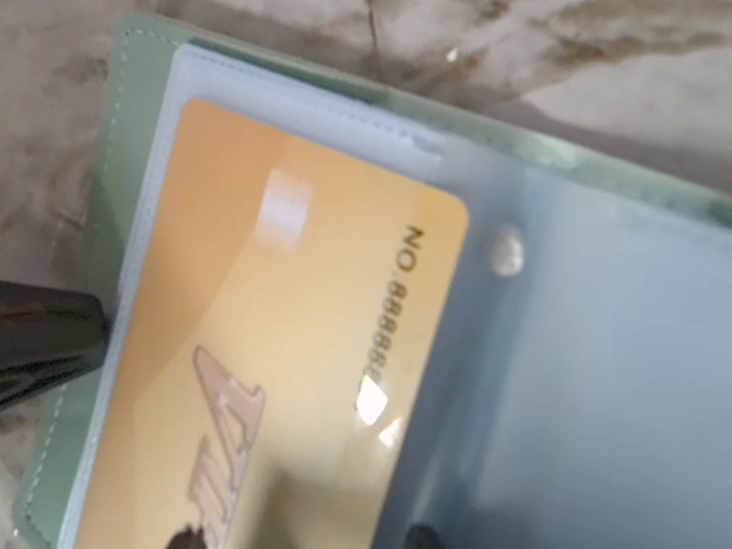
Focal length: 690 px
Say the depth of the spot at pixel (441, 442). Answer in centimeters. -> The z-distance from the camera to the spot at pixel (441, 442) is 9.5 cm.
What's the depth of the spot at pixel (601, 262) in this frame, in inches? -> From the viewpoint of this photo, the spot at pixel (601, 262) is 3.5 in away.
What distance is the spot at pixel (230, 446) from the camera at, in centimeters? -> The spot at pixel (230, 446) lies at roughly 10.7 cm from the camera.
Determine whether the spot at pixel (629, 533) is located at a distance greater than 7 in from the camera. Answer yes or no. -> No
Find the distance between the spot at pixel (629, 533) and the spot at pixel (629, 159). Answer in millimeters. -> The segment joining the spot at pixel (629, 533) and the spot at pixel (629, 159) has a length of 42 mm.
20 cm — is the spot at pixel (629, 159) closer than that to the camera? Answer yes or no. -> Yes
